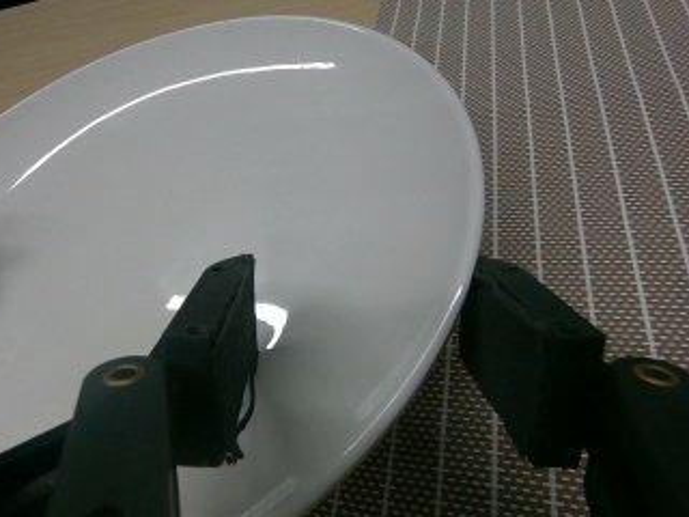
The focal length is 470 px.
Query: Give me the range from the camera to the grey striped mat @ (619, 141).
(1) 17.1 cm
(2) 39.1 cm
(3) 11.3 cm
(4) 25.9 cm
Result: 1
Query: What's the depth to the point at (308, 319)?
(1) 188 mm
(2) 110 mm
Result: 2
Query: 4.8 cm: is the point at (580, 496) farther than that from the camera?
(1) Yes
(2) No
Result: 1
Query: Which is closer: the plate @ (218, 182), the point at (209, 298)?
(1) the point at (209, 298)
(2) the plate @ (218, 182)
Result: 1
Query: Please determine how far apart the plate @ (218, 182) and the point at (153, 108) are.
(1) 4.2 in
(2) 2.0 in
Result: 2
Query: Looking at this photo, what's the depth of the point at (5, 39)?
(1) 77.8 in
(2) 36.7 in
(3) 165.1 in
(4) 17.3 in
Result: 4
